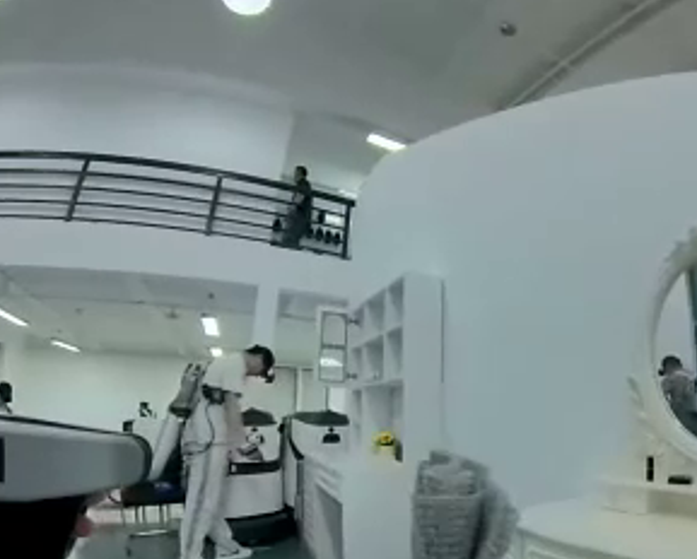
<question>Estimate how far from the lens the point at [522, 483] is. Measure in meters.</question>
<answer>1.177 m</answer>
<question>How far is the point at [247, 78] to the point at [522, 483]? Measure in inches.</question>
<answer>203.5 in</answer>
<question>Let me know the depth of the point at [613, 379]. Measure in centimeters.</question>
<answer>93.1 cm</answer>
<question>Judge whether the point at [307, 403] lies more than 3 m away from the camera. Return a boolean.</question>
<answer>True</answer>
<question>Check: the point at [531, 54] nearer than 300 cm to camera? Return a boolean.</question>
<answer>False</answer>
